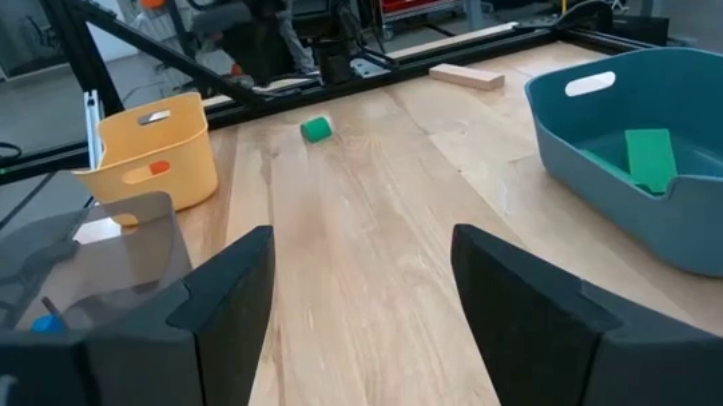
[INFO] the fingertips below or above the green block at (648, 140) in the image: below
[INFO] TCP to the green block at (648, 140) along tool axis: 24 cm
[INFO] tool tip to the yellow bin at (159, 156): 36 cm
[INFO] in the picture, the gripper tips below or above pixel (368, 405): above
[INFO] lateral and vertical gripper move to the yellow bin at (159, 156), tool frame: 17 cm to the left / 9 cm down
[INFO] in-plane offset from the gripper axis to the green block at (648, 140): 26 cm to the right / 5 cm down
